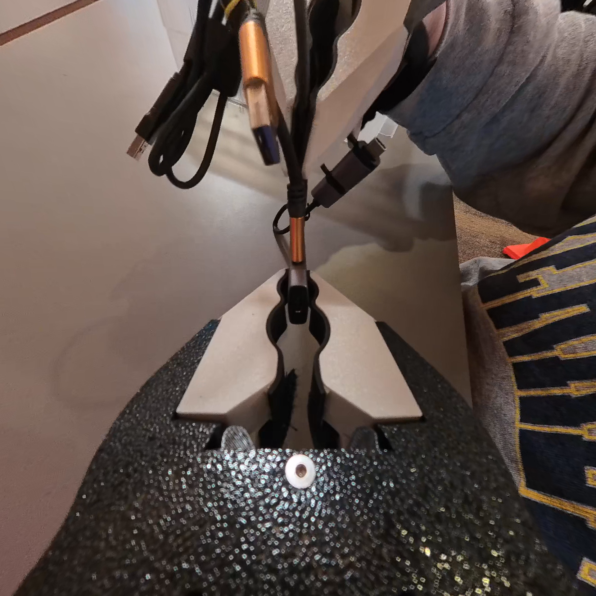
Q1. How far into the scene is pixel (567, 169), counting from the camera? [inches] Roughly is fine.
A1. 9 in

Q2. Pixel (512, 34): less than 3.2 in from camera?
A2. no

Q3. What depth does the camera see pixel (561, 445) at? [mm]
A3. 145 mm

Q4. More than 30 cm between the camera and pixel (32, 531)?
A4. no

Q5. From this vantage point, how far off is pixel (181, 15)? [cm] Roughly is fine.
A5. 26 cm

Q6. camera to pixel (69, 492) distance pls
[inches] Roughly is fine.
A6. 5 in

